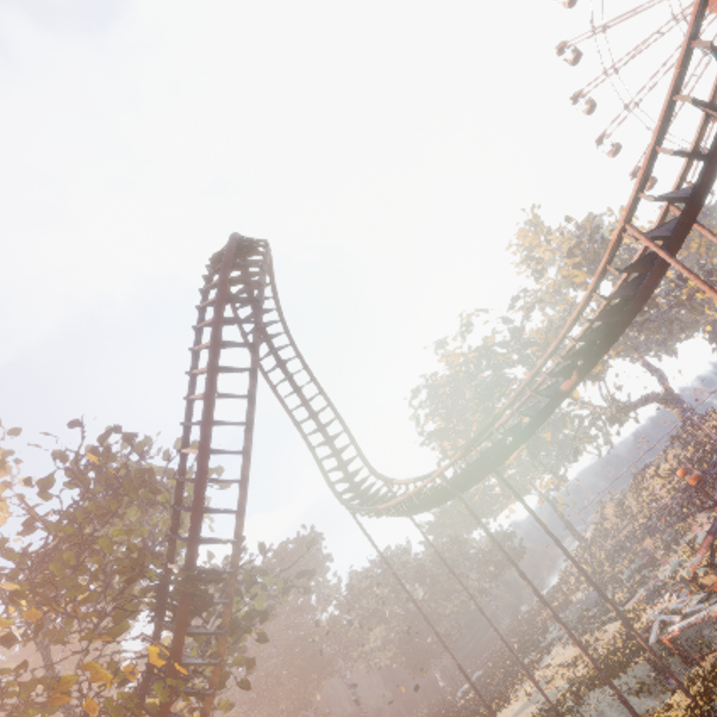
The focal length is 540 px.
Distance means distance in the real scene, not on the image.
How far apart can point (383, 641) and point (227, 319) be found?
2821 inches

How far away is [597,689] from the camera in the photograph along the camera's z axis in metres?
20.7

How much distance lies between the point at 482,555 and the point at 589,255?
139 feet

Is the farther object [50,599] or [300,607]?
[300,607]

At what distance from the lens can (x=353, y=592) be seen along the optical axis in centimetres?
6955

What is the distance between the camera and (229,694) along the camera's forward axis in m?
79.8

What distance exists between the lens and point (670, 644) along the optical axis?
18.7 metres

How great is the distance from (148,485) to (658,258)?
1909cm

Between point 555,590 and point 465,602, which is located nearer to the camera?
point 555,590

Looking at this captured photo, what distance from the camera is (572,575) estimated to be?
55.5 m

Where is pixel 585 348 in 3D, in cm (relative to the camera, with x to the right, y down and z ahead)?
(670, -30, 1516)

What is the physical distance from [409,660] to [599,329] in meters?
53.6

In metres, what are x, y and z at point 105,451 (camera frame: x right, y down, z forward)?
(-9.13, 3.42, 21.40)

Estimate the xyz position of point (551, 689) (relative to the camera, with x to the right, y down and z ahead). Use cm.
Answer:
(1028, 1735, 2780)

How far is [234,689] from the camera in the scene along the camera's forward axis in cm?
7838

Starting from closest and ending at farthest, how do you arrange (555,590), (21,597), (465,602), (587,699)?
(21,597) < (587,699) < (555,590) < (465,602)

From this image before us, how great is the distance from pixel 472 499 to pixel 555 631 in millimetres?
35568

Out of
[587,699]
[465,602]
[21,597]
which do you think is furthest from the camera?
[465,602]

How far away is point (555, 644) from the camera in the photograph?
33.2 meters

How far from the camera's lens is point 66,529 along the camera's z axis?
55.4ft

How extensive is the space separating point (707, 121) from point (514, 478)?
65818 millimetres

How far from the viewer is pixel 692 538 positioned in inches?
1328

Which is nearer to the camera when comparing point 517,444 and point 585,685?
point 517,444
